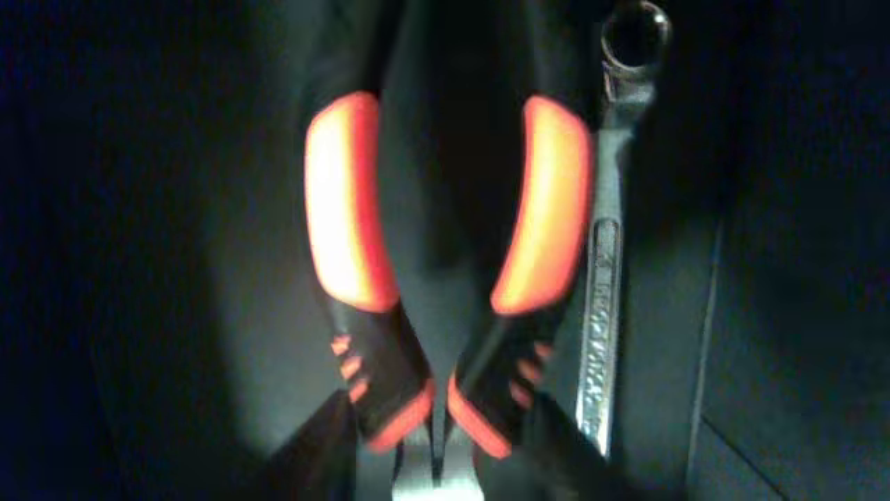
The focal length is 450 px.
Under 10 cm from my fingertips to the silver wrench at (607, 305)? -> yes
